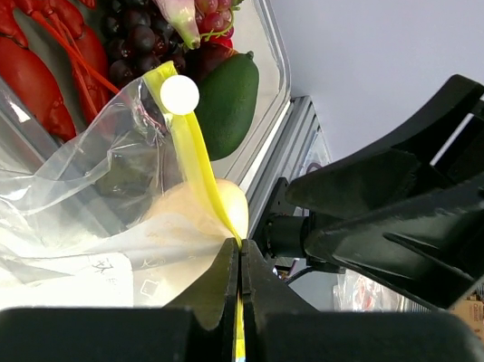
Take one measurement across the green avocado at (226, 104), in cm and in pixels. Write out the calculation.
Physical span ≈ 8.4 cm
Edge pixels: (225, 157), (228, 58)
Span in pixels = √((228 - 225)² + (157 - 58)²) = 99 px
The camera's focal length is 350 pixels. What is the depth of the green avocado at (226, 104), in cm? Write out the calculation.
Depth = focal length × physical span / span in pixels = 350 × 8.4 / 99 = 29.7 cm
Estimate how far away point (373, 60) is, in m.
0.590
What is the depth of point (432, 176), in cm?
20.3
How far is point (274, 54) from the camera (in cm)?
40.3
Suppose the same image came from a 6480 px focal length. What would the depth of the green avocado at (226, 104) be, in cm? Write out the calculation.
Depth = focal length × physical span / span in pixels = 6480 × 8.4 / 99 = 549.8 cm
